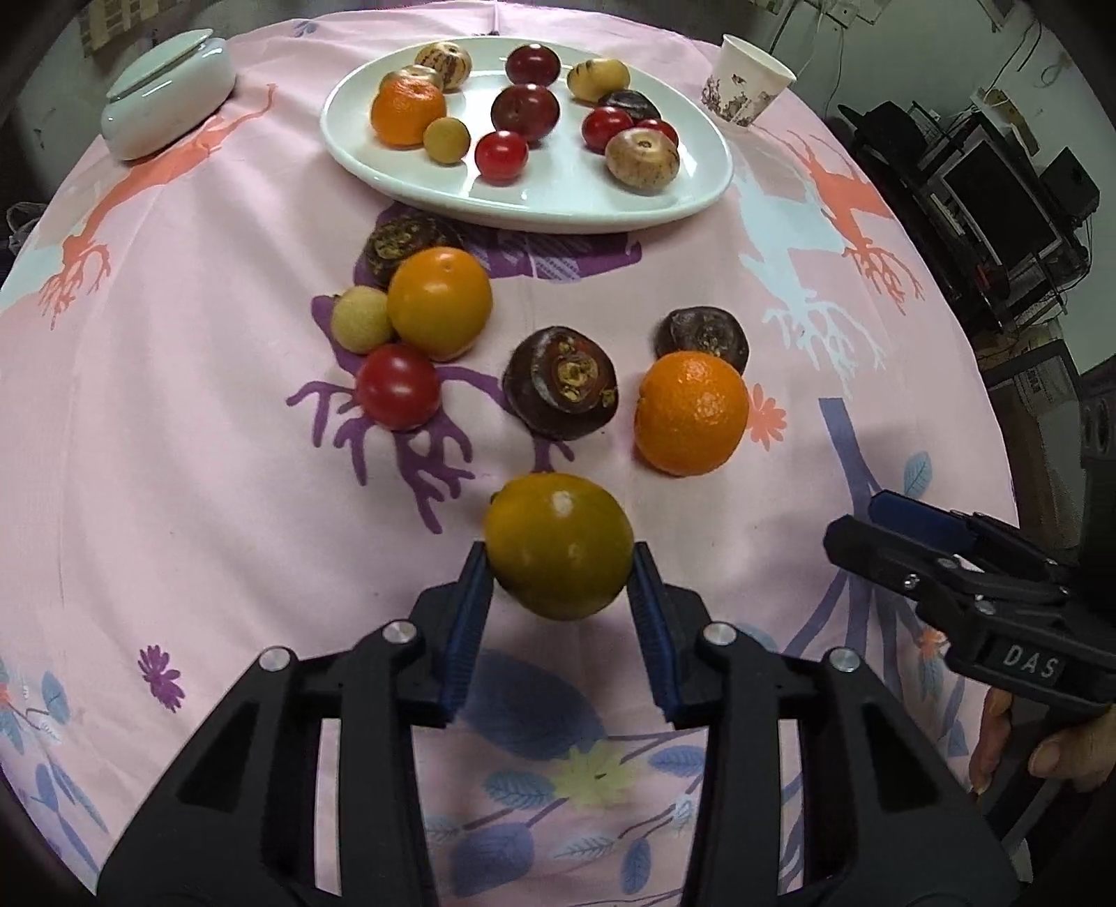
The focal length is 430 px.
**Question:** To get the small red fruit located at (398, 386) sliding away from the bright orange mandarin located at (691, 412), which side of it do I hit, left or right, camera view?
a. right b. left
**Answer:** a. right

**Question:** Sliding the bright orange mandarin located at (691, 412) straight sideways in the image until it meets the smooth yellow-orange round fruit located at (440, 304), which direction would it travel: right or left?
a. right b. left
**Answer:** b. left

